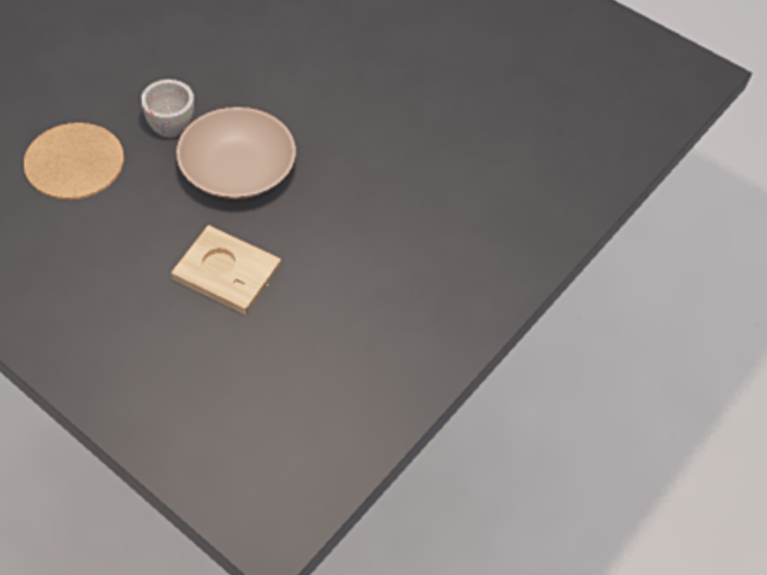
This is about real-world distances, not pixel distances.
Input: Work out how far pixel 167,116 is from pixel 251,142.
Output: 10 centimeters.
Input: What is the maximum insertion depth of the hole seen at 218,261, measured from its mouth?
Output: 1 centimeter.
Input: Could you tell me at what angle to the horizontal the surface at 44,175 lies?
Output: 0 deg.
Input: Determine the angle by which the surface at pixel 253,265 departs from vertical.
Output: 90 deg.
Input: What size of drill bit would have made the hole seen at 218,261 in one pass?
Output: 3 centimeters.
